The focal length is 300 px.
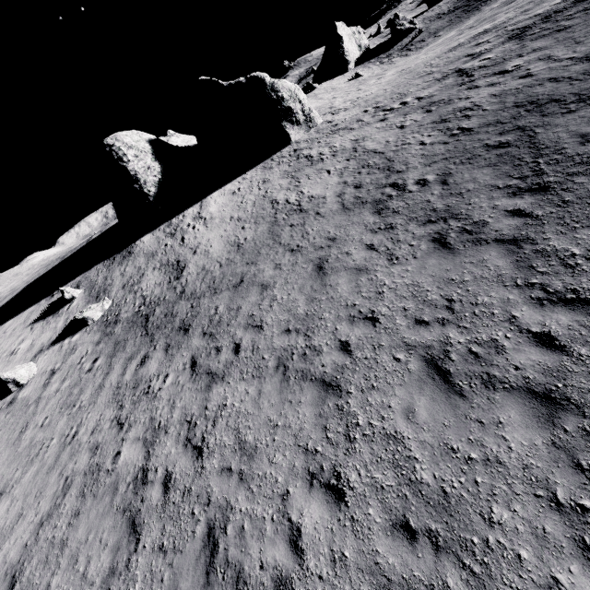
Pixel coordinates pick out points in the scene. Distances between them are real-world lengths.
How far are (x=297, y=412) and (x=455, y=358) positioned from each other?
378 cm

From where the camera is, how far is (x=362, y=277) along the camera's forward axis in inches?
370

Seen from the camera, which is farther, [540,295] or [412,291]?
[412,291]

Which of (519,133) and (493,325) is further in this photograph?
(519,133)

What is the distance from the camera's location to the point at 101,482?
8766mm

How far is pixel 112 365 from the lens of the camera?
13.4m

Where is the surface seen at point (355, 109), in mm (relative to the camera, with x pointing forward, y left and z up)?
(24469, -5008, 15408)

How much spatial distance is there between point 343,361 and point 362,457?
233 cm

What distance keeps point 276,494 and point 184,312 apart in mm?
9782

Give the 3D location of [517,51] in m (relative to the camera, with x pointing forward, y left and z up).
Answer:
(15.29, -11.54, 12.64)

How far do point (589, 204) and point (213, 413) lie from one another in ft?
35.9

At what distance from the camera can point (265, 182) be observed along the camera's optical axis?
21.4 m

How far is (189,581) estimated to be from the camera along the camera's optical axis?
5.73 meters

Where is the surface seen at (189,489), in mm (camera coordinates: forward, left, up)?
(7191, 2573, -4753)

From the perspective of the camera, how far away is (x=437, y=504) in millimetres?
4637

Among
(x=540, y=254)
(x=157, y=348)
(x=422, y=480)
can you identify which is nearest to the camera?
(x=422, y=480)

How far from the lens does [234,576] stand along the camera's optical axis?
5391mm

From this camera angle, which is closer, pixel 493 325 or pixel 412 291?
pixel 493 325

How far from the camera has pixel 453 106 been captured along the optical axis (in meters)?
14.8

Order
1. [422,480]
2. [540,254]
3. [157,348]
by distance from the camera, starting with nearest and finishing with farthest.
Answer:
[422,480] → [540,254] → [157,348]

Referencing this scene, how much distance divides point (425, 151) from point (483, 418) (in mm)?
11963

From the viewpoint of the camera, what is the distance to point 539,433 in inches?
180

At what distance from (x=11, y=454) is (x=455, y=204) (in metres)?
19.1
